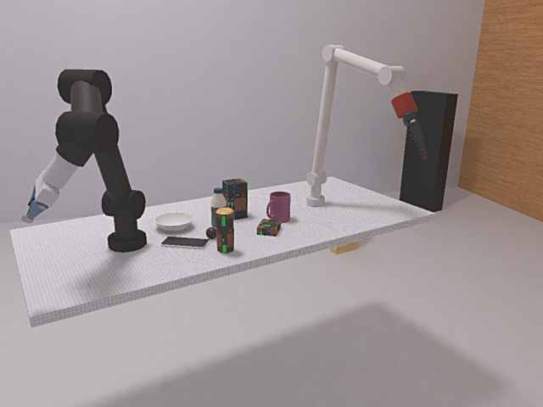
Can you tell how far the point at (327, 186) is from the camera? Round it. 2.1 meters
I need to know which is nearer the camera, the can at (225, 230) or the bowl at (174, 220). the can
distance from camera to the point at (150, 221)? Round it. 1.6 meters
In this picture, how far from the camera is the point at (523, 317)? Round it. 2.5 meters
Range to the box at (236, 197)? Round it. 1.6 meters
